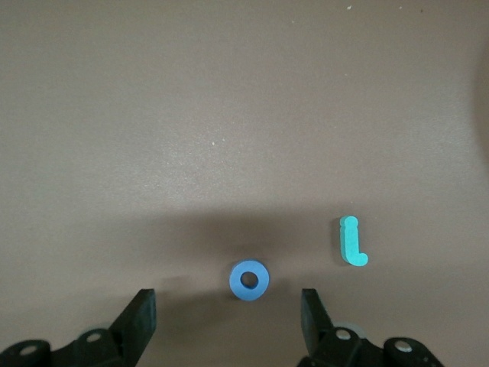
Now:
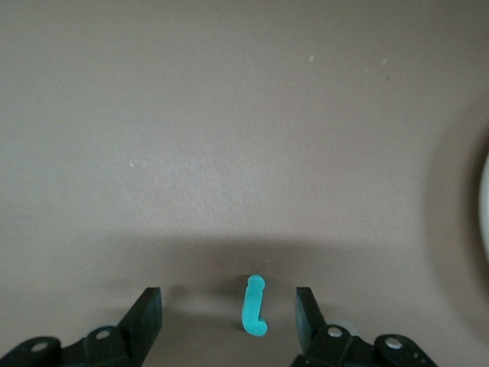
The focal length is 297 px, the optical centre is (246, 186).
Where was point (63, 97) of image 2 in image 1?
[134, 95]
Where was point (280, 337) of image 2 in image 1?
[378, 264]
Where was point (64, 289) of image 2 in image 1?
[185, 267]
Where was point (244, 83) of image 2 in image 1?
[294, 46]
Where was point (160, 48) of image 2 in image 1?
[210, 29]
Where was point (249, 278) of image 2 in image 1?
[341, 220]
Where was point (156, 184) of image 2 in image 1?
[240, 157]
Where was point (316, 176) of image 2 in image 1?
[377, 117]
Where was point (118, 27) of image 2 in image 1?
[165, 16]
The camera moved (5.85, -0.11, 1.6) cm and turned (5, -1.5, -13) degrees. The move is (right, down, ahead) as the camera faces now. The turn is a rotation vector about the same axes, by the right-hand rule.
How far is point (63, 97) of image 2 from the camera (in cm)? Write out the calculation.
Same point in image 1: (134, 95)
Lens distortion: small
Corrected for the turn = (134, 95) rotated by (-5, 1.5, 13) degrees = (165, 102)
Shift in x = 165 - 63 = 102 px
Pixels from centre = 165 - 246 = -81 px
Depth = (focal length * move right - pixels from centre * move ahead) / shift = (297 * 5.85 - (-81) * 1.6) / 102 = (1737.45 - (-129.6)) / 102 = 1867.05 / 102 = 18.3 cm
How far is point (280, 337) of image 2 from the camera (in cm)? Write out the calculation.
Same point in image 1: (378, 264)
Lens distortion: small
Corrected for the turn = (378, 264) rotated by (-5, 1.5, 13) degrees = (367, 324)
Shift in x = 367 - 280 = 87 px
Pixels from centre = 367 - 246 = 121 px
Depth = (focal length * move right - pixels from centre * move ahead) / shift = (297 * 5.85 - 121 * 1.6) / 87 = (1737.45 - 193.6) / 87 = 1543.85 / 87 = 17.7 cm
